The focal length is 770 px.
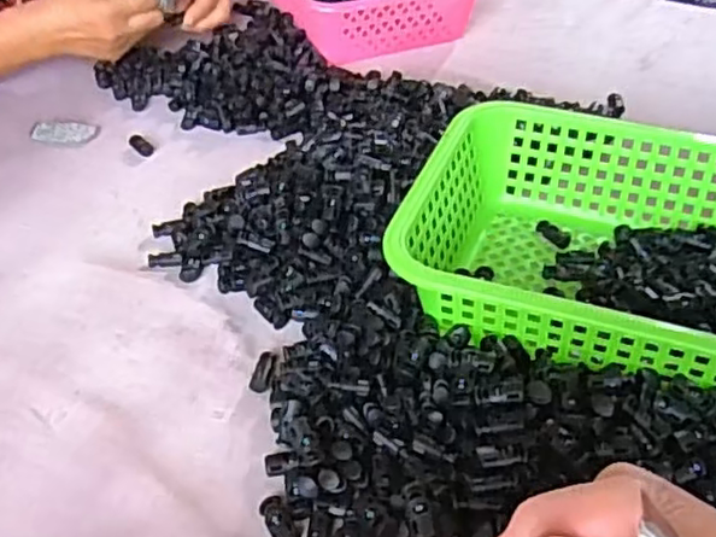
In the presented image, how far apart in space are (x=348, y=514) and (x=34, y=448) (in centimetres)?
17.7

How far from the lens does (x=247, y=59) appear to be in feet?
2.60

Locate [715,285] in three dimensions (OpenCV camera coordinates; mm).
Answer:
(237, 11, 512)

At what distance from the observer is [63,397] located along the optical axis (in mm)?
455

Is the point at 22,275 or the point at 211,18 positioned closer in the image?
the point at 22,275

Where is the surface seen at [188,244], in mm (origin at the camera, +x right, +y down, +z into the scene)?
(-125, -18, 571)

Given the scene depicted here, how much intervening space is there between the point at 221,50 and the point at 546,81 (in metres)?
0.34

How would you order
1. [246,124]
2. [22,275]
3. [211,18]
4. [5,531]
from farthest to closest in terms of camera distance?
[211,18] → [246,124] → [22,275] → [5,531]

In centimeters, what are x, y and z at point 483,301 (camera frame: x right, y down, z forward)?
(7.4, 1.9, 45.6)

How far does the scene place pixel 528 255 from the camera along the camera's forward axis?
1.861 ft

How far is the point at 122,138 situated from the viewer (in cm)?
71.7

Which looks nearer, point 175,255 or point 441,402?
point 441,402

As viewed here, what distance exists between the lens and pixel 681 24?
3.042 ft

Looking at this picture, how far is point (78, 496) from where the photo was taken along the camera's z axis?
0.41 meters

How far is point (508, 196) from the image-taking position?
2.033ft

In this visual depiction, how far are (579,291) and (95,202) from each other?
0.39 m

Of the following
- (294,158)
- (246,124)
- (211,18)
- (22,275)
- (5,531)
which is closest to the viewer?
(5,531)

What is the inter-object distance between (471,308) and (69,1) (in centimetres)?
54.0

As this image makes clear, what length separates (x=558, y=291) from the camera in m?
0.54

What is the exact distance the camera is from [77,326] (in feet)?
1.66

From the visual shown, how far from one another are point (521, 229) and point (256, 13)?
1.651ft

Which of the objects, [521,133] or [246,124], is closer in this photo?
[521,133]

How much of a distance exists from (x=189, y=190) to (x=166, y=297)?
15.1 centimetres
